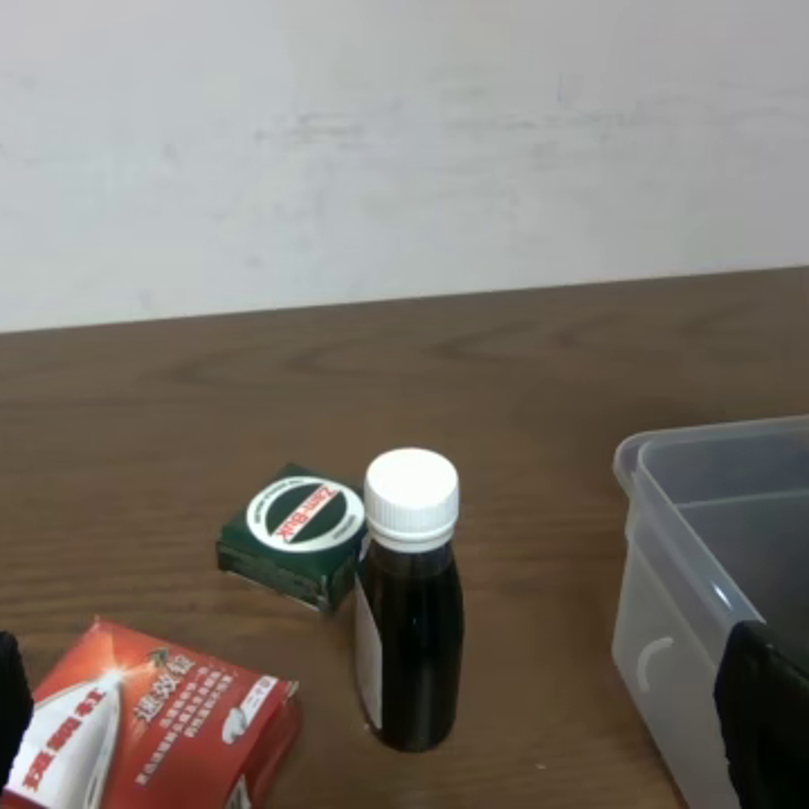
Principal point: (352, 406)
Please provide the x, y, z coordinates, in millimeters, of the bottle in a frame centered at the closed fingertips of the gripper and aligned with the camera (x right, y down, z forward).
(19, 27, 140)
